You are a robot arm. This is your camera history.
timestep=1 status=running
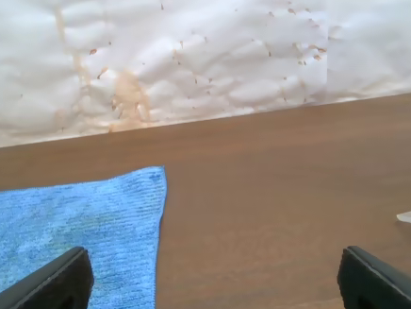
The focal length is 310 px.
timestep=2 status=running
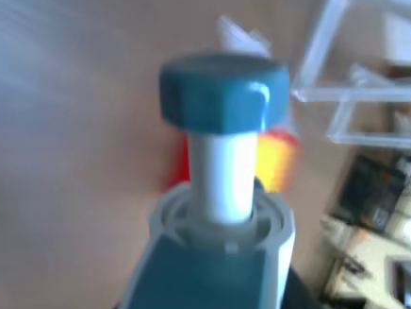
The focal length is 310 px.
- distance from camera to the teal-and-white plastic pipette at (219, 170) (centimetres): 6.7
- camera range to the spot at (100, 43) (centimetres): 20.0
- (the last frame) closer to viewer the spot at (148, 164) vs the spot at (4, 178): spot at (4, 178)
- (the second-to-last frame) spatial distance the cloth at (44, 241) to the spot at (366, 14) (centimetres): 62.0
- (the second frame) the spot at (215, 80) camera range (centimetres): 5.8
